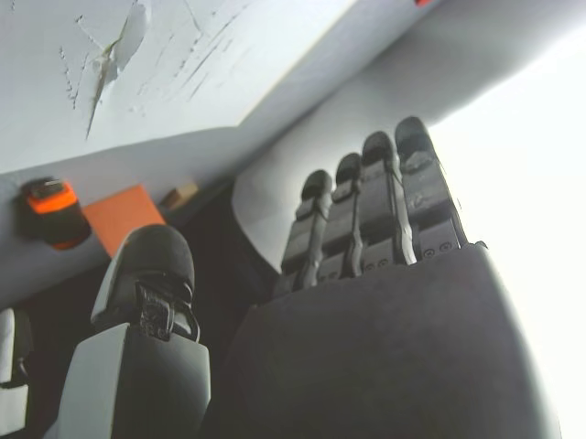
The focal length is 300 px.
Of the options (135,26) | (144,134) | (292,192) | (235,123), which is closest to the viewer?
(135,26)

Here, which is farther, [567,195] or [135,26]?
[567,195]

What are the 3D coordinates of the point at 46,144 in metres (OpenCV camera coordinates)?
(-0.142, -0.048, 0.157)

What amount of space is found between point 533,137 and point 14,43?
38.4cm

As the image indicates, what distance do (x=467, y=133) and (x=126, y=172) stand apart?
1.138 ft

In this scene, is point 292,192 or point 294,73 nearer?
point 294,73

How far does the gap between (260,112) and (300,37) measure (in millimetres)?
112

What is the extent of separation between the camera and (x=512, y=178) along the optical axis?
33.2 cm

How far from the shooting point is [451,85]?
0.320m

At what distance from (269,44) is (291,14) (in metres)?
0.024

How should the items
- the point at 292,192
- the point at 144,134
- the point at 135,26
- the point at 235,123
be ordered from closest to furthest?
the point at 135,26 → the point at 144,134 → the point at 235,123 → the point at 292,192

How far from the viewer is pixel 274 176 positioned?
0.487m

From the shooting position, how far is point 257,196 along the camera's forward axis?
519 millimetres

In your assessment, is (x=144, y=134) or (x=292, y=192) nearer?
(x=144, y=134)

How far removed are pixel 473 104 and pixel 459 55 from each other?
0.169 ft

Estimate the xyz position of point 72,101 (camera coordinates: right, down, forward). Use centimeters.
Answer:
(-11.2, -6.2, 13.8)

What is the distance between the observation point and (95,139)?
0.593 feet

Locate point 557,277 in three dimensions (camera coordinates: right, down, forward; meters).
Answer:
(0.286, 0.052, 0.350)

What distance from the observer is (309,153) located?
0.437 metres

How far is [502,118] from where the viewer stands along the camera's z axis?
1.014 ft

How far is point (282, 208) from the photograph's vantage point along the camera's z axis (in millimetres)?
498

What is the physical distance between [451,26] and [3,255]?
0.498 meters

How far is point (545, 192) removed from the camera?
1.049ft
